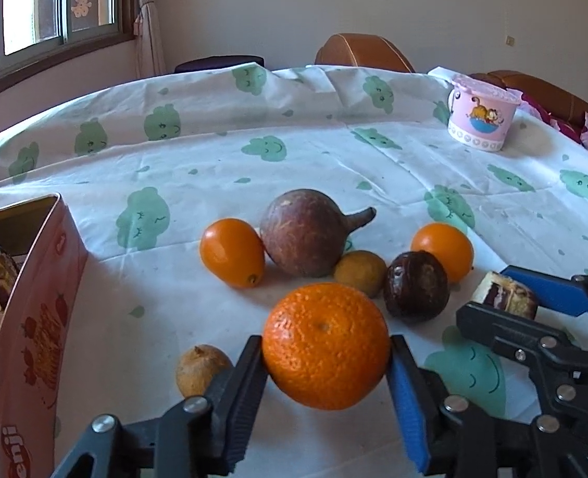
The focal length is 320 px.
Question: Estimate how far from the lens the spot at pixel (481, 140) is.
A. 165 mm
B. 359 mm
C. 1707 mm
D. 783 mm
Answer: B. 359 mm

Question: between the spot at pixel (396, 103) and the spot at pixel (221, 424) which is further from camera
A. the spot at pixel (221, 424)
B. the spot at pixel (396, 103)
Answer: B. the spot at pixel (396, 103)

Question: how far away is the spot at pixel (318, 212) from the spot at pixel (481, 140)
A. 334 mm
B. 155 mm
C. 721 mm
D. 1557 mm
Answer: A. 334 mm

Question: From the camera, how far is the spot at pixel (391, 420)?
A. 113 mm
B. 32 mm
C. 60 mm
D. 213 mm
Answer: A. 113 mm

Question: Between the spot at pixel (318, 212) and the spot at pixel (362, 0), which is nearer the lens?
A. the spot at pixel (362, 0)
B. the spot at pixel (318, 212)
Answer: B. the spot at pixel (318, 212)

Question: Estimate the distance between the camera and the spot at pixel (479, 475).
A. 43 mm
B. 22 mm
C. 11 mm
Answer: A. 43 mm

